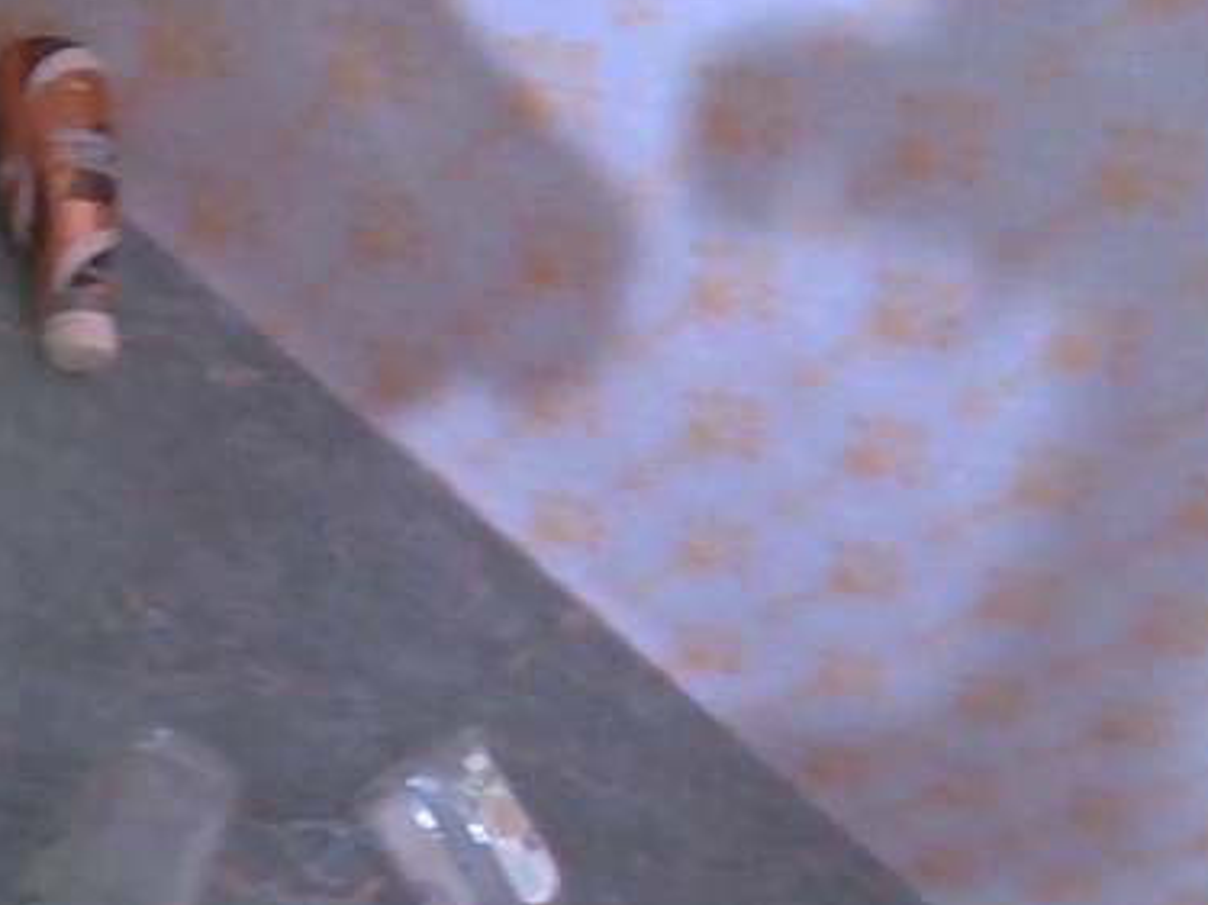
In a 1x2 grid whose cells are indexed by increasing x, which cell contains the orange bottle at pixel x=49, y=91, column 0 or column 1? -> Column 0.
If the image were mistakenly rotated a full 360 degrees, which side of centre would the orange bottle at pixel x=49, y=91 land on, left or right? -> Left.
